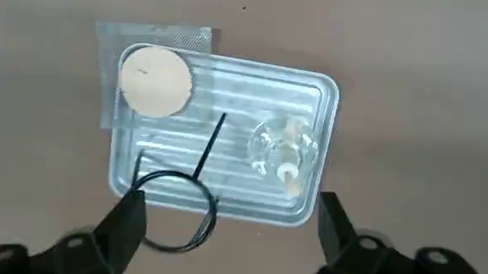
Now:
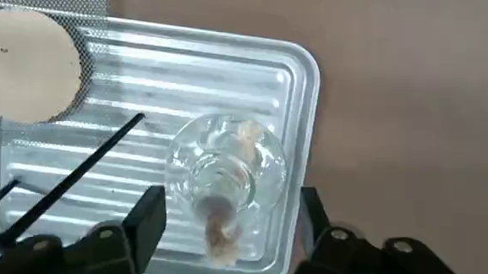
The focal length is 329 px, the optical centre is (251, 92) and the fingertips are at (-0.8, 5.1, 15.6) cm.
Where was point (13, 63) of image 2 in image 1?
[151, 80]
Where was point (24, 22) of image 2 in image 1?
[159, 55]
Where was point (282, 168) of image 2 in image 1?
[317, 148]
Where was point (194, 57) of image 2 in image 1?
[259, 79]
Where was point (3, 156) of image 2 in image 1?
[134, 136]
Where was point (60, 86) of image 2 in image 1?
[177, 95]
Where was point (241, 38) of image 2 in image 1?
[288, 69]
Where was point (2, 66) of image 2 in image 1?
[143, 81]
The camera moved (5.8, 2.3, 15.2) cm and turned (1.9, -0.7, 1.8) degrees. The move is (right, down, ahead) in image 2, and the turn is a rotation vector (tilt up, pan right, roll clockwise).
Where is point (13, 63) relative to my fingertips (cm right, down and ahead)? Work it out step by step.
Same point in image 1: (151, 80)
Lens distortion: small
With the camera's turn undone = (151, 80) rotated by (-1.9, 0.7, -1.8) degrees = (155, 94)
Disparity in x = 155 − 13 = 142 px
Pixels from centre = 155 − 251 = -96 px
Depth = (focal length × move right − pixels from centre × move ahead) ÷ disparity = (329 × 5.8 − (-96) × 15.2) ÷ 142 = (1908.2 − (-1459.2)) ÷ 142 = 3367.4 ÷ 142 = 23.7 cm
Right of the camera ≈ -17.3 cm
Down from the camera ≈ -2.1 cm
Offset = (right, down, depth) − fingertips = (-17.3, -2.1, 23.7) − (-0.8, 5.1, 15.6) = (-16.5, -7.2, 8.1) cm
Between the fingers? no
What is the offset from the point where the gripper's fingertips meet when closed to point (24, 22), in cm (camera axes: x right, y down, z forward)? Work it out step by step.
Same point in image 1: (159, 55)
Lens distortion: small
With the camera's turn undone = (159, 55) rotated by (-1.9, 0.7, -1.8) degrees = (163, 69)
Disparity in x = 163 − 24 = 139 px
Pixels from centre = 163 − 251 = -88 px
Depth = (focal length × move right − pixels from centre × move ahead) ÷ disparity = (329 × 5.8 − (-88) × 15.2) ÷ 139 = (1908.2 − (-1337.6)) ÷ 139 = 3245.8 ÷ 139 = 23.4 cm
Right of the camera ≈ -16.3 cm
Down from the camera ≈ -5.1 cm
Offset = (right, down, depth) − fingertips = (-16.3, -5.1, 23.4) − (-0.8, 5.1, 15.6) = (-15.5, -10.2, 7.8) cm
Between the fingers? no
